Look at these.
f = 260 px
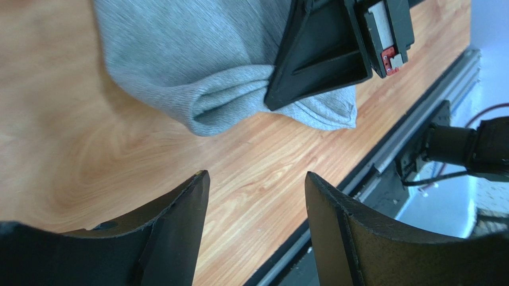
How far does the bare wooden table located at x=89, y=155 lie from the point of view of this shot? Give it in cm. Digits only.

15.2

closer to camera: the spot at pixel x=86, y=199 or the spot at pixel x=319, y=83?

spot at pixel x=86, y=199

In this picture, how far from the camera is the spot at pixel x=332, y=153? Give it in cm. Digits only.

29.9

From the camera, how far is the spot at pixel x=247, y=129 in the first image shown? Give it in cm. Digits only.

21.9

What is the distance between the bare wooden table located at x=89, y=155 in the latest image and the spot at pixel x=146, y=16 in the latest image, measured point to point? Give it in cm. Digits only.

9.1

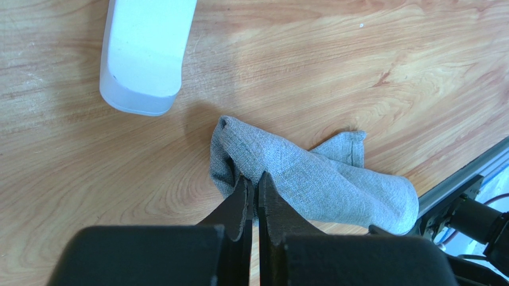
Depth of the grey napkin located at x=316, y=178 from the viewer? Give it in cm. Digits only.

17.7

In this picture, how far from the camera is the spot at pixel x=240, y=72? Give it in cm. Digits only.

15.1

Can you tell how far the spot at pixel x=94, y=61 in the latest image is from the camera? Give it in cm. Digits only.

11.2

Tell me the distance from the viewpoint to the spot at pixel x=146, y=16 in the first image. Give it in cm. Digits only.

15.7

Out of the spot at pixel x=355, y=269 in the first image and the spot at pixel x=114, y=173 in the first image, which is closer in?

spot at pixel x=355, y=269 in the first image

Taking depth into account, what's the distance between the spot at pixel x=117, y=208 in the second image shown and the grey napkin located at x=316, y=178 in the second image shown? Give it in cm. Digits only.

12.4

